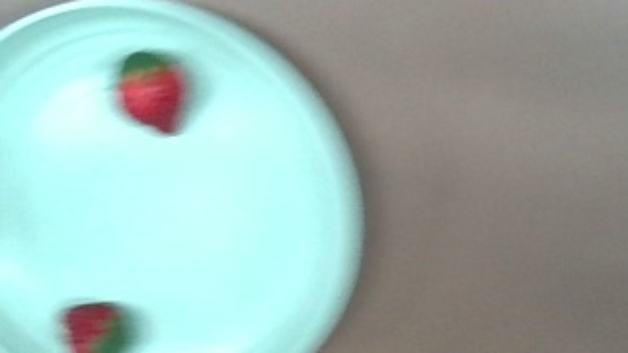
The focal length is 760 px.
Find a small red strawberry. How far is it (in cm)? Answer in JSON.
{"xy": [153, 80], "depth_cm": 31.9}
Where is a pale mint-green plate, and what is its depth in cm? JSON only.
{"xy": [223, 227], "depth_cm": 36.2}
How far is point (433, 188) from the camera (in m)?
0.36
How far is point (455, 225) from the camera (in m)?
0.36
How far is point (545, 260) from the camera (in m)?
0.37
